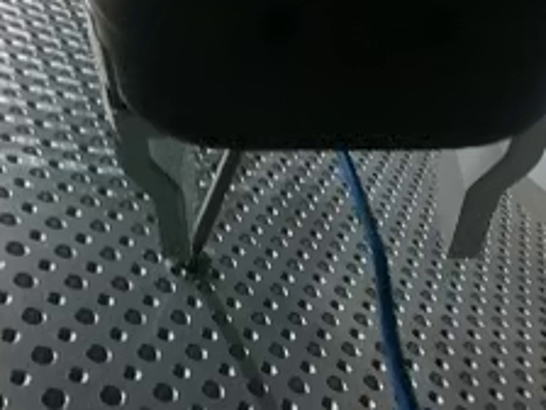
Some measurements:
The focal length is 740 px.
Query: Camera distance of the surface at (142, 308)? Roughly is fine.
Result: About 30 centimetres
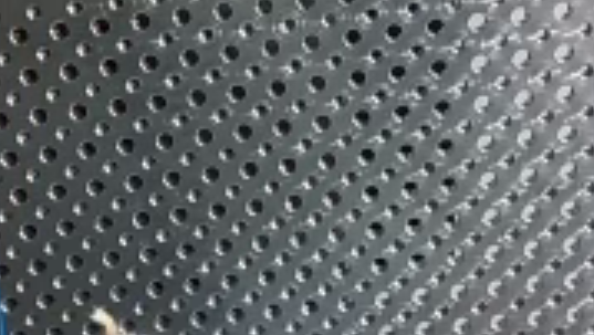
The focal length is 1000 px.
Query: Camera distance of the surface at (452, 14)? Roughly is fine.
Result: About 48 centimetres
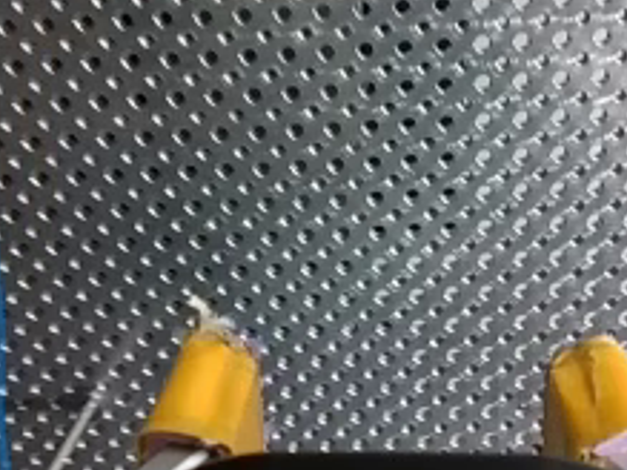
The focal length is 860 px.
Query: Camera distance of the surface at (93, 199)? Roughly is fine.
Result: About 48 centimetres
